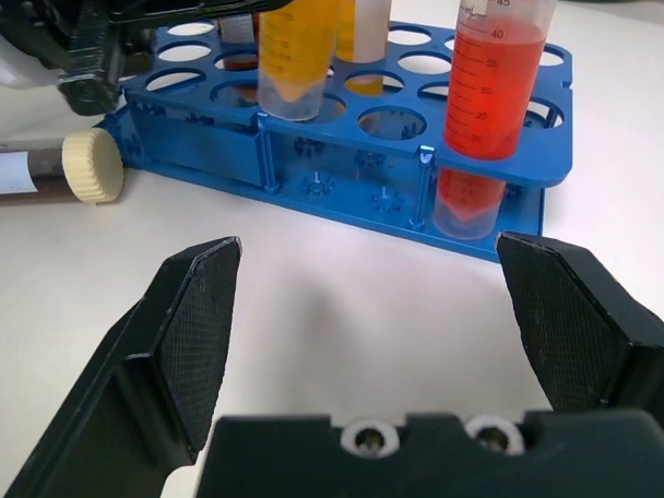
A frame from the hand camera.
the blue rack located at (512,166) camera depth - 155 mm
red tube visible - yes
